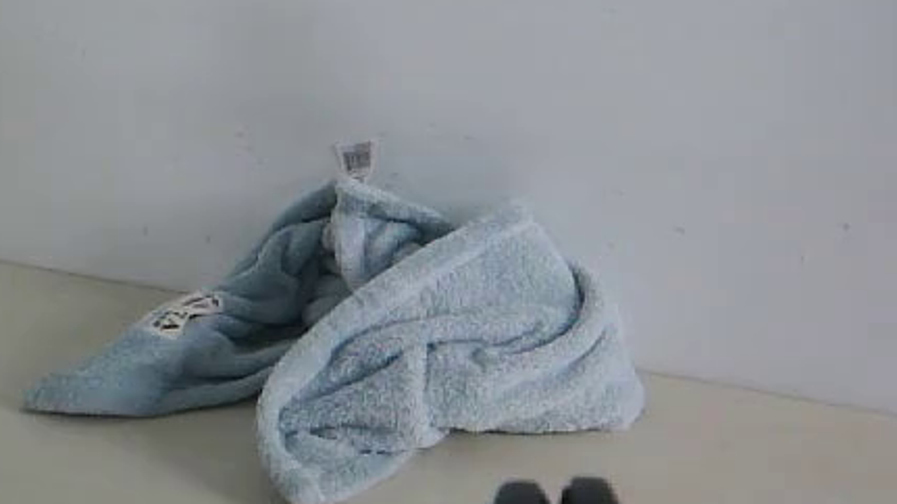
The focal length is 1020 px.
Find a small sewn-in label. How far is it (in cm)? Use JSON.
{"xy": [167, 321], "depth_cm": 61.8}
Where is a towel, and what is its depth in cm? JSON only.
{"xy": [390, 328], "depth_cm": 57.5}
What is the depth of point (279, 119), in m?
0.71
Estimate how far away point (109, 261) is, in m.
0.79
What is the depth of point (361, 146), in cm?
69.5
